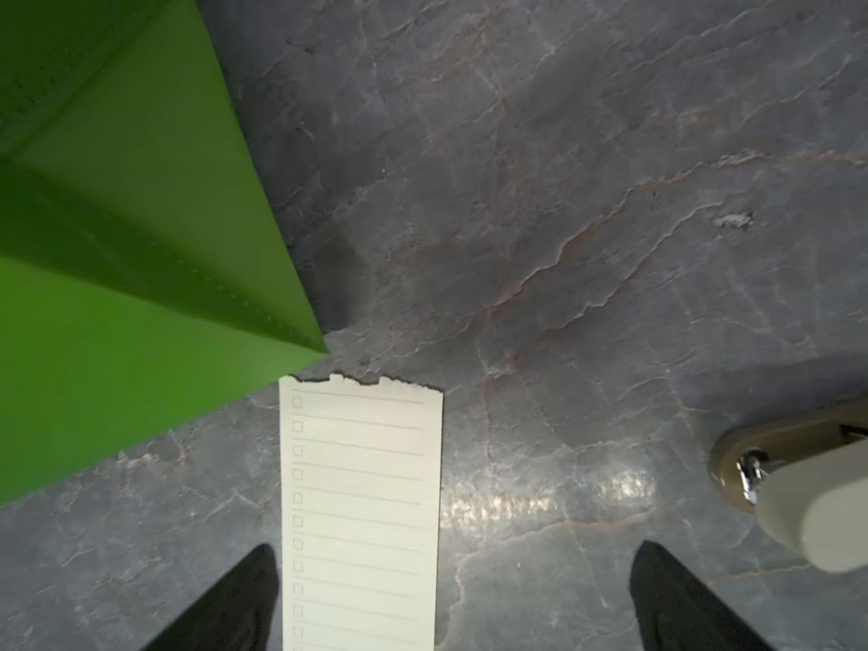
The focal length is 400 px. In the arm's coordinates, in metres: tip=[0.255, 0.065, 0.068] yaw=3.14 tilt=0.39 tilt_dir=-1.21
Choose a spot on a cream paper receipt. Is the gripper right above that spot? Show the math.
Cream paper receipt: pixel (362, 436)
Where the gripper would land: (479, 464)
Offset right in the image ≈ -0.048 m
Offset up in the image ≈ 0.008 m
Image right, in the arm's axes = (cos(yaw), sin(yaw)) = (cos(3.14), sin(3.14)) = (-1.000, 0.002)
Image up, in the arm's axes = (-sin(yaw), cos(yaw)) = (-0.002, -1.000)
Move = offset right * image right + offset up * image up = -0.048 * (-1.000, 0.002) + 0.008 * (-0.002, -1.000) = (0.048, -0.008) m
Goal = tip + move = (0.255, 0.065) + (0.048, -0.008) = (0.303, 0.057) m
Distance to move = sqrt(0.048^2 + (-0.008)^2) = 0.049 m
Lined up (within 0.02 m)? 0.049 >= 0.02, so no
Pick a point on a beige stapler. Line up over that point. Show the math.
Beige stapler: pixel (858, 480)
Where the gripper would land: (479, 464)
Offset right in the image ≈ 0.106 m
Offset up in the image ≈ 0.016 m (measured parallel to the ground, though from here the point appears below the landing spot)
Image right, in the arm's axes = (cos(yaw), sin(yaw)) = (cos(3.14), sin(3.14)) = (-1.000, 0.002)
Image up, in the arm's axes = (-sin(yaw), cos(yaw)) = (-0.002, -1.000)
Move = offset right * image right + offset up * image up = 0.106 * (-1.000, 0.002) + 0.016 * (-0.002, -1.000) = (-0.106, -0.016) m
Goal = tip + move = (0.255, 0.065) + (-0.106, -0.016) = (0.149, 0.049) m
Distance to move = sqrt((-0.106)^2 + (-0.016)^2) = 0.107 m
Lined up before the move (within 0.02 m)? 0.107 >= 0.02, so no
